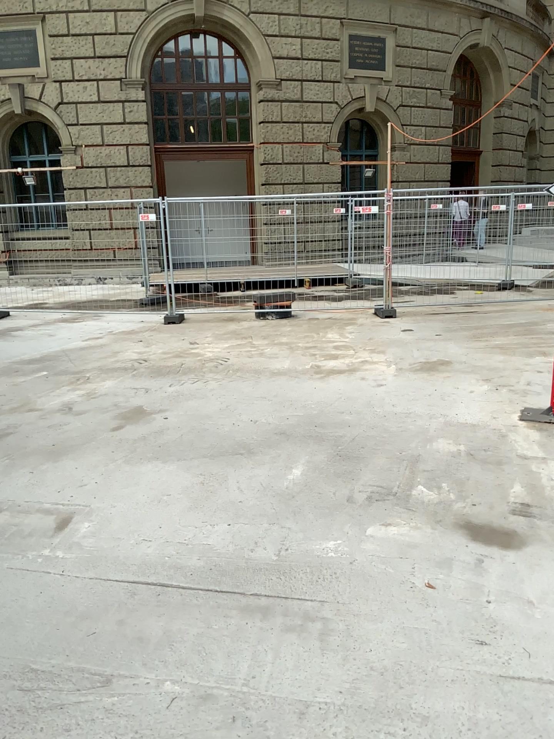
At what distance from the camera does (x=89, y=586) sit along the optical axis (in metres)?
2.50

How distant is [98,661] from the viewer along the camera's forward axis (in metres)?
2.07

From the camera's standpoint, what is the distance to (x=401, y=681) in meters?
1.95

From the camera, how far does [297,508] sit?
3.17 m

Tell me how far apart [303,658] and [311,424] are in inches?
99.7

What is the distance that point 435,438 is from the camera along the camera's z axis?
418cm

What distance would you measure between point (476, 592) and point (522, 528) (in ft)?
2.16

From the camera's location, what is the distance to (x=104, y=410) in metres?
4.91

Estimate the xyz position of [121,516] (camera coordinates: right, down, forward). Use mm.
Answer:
(-795, 757, 3102)

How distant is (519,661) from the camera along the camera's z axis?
203 cm

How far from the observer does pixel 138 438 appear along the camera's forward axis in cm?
428

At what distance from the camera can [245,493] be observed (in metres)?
3.36

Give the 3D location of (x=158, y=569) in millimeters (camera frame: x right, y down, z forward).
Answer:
(-510, 859, 2613)

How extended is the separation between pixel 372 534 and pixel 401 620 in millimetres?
658

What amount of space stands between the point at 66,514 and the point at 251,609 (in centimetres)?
129

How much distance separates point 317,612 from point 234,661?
39 centimetres

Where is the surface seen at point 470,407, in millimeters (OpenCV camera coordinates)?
(1531, 316, 4879)
